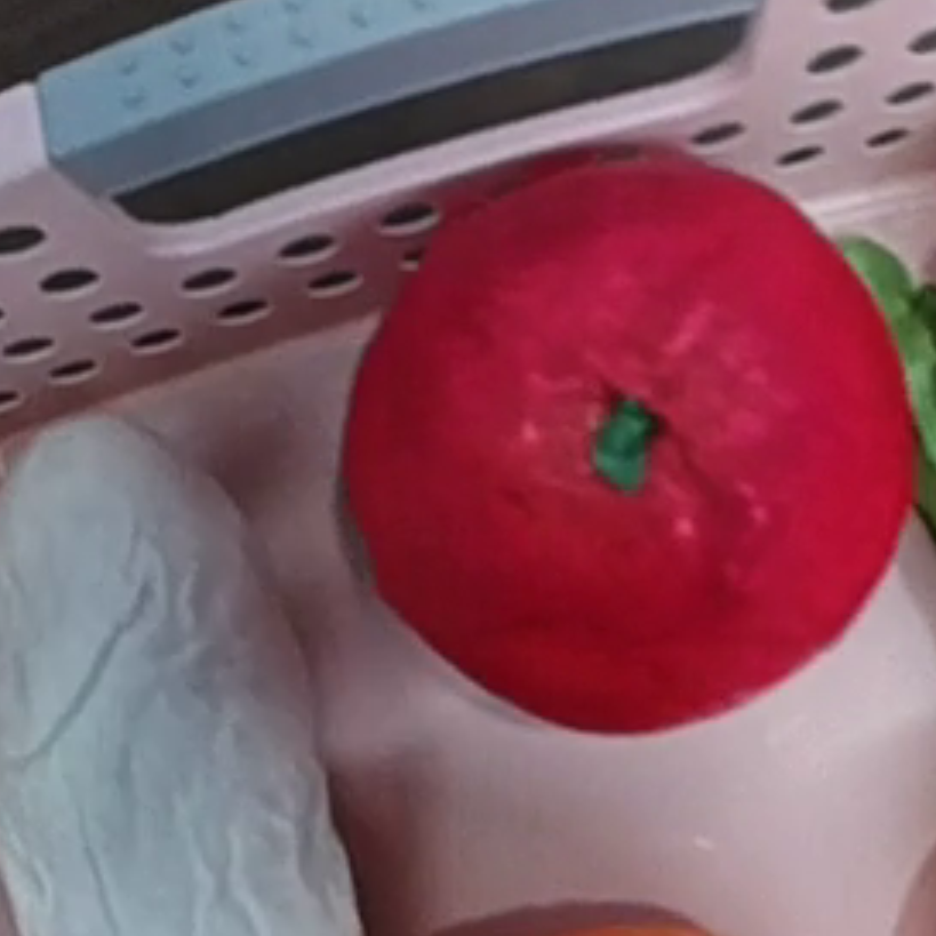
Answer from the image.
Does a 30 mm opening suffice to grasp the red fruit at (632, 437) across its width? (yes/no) no
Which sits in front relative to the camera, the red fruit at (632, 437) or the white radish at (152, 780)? the red fruit
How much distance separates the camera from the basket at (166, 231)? 136 mm
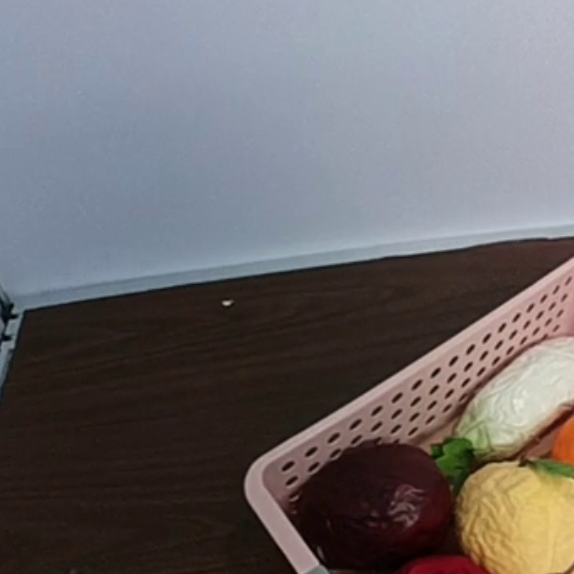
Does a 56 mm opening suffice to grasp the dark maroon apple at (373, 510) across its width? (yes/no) no
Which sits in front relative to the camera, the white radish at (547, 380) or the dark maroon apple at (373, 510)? the dark maroon apple
